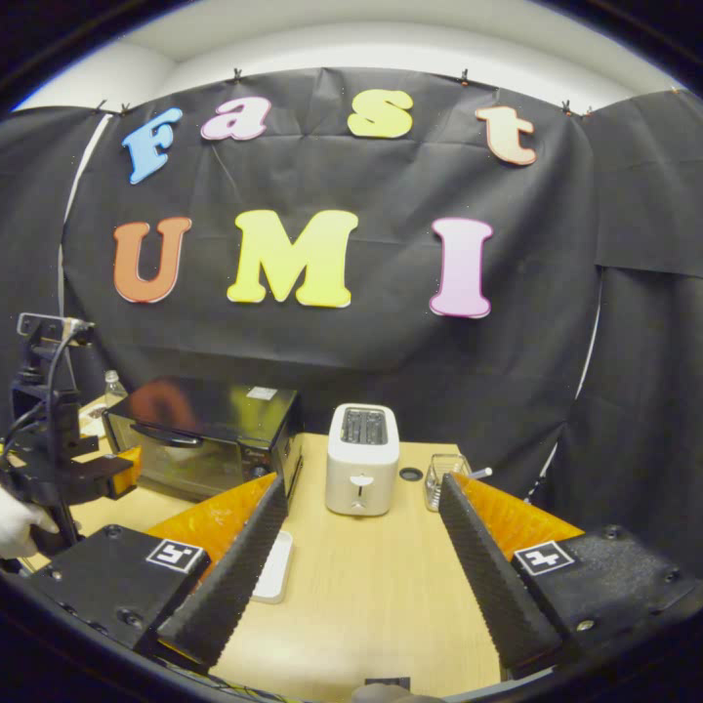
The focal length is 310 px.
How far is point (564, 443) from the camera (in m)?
0.822
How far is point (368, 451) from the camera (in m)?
0.499
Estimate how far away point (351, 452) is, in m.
0.496
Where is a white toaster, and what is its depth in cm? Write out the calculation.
Location: (362, 455)
Endpoints: (327, 458), (398, 461)
Span in the image = sqrt((398 - 327)^2 + (461 - 458)^2) = 71 px
Actual span: about 11.9 cm
Distance = focal length * actual span / span in the image = 310 * 11.9 / 71 = 52.0 cm
